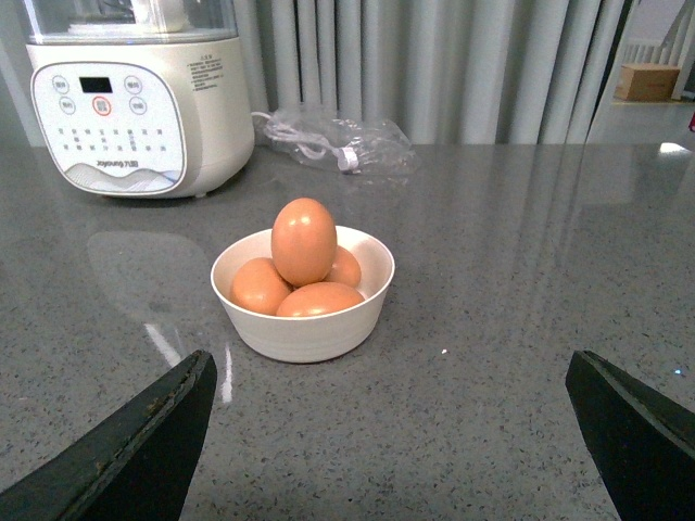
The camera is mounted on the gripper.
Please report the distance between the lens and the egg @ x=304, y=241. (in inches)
Around 10.2in
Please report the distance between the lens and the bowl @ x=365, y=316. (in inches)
Around 10.1in
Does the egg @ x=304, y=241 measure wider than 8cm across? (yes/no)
No
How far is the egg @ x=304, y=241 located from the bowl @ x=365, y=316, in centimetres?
Around 5.8cm
